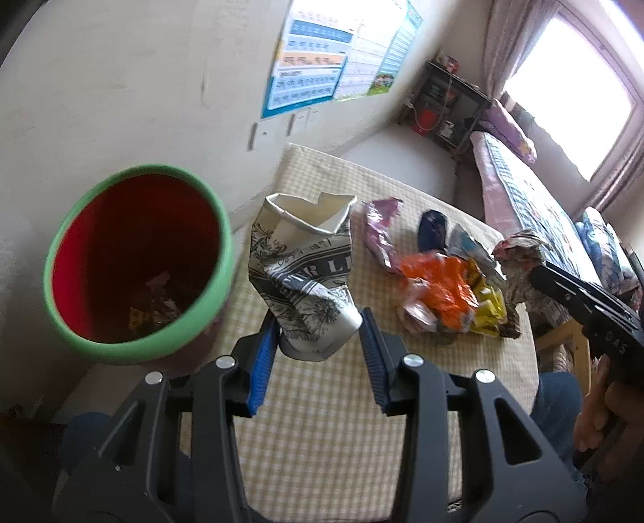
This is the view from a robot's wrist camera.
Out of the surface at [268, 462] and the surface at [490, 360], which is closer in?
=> The surface at [268, 462]
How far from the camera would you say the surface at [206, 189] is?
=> ~26.3 cm
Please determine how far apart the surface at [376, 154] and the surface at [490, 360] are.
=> ~145.5 cm
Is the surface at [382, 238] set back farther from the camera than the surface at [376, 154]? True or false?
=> False
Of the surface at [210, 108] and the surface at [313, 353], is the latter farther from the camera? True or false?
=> False
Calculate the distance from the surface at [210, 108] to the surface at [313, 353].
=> ~50.6 cm
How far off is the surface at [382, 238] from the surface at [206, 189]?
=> ~22.5 cm
